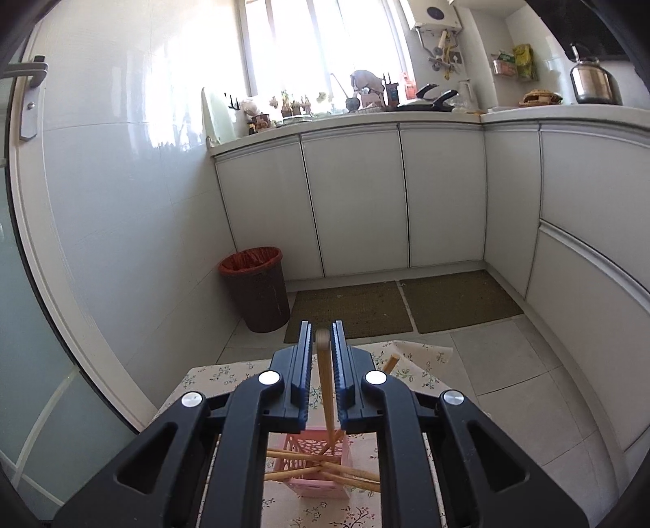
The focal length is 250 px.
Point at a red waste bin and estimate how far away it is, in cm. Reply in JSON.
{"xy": [254, 277], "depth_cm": 88.3}
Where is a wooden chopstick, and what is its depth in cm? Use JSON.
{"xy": [337, 468], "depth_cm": 18.4}
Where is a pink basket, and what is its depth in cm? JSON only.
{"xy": [310, 442], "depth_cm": 25.7}
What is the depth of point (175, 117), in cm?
68.1
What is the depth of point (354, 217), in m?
1.041
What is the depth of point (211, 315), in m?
0.885
